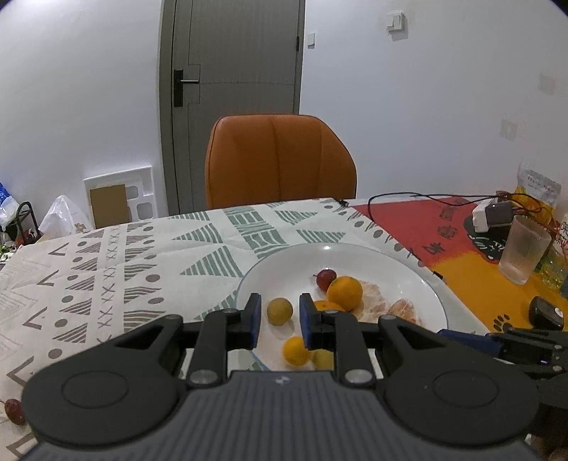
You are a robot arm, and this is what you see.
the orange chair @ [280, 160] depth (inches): 30.1
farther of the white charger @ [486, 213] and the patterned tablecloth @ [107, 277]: white charger
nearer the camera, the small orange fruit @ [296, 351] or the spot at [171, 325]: spot at [171, 325]
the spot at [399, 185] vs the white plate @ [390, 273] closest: white plate @ [390, 273]
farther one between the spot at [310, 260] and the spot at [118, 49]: spot at [118, 49]
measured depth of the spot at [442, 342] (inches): 2.7
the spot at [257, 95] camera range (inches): 58.0
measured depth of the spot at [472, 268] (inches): 14.2
